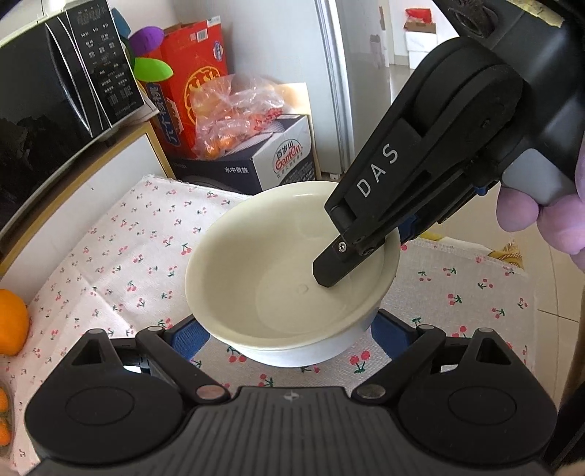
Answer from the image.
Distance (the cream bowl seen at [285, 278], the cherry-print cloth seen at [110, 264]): 262 mm
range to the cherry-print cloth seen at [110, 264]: 295 mm
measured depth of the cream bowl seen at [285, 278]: 167 mm
